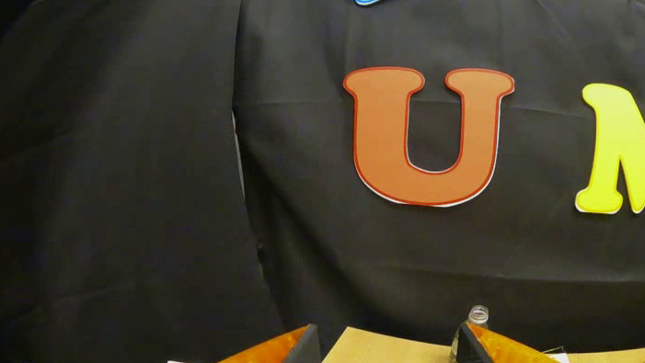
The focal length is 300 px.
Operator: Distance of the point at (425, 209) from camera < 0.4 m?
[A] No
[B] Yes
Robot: [A] No
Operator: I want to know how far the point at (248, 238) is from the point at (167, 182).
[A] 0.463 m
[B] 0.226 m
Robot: [B] 0.226 m
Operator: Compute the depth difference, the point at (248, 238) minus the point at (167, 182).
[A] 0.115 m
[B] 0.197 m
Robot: [A] 0.115 m
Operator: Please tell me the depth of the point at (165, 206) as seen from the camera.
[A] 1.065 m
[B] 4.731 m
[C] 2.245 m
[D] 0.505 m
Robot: [D] 0.505 m
